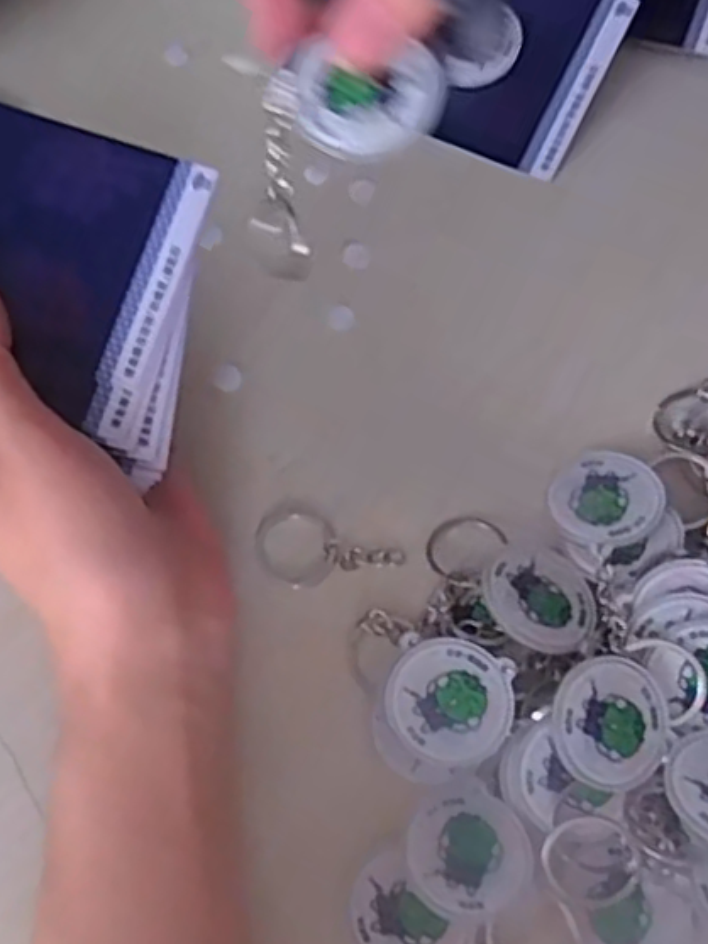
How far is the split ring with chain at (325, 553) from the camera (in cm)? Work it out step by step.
Edge pixels: (271, 510), (397, 568)
Real size ≈ 4.2 cm
Size in the image = sqrt((397 - 271)^2 + (568 - 510)^2) = 139 px
Focal length ≈ 950 px
Distance from the camera = focal length * real size / size in the image = 950 * 4.2 / 139 = 28.7 cm
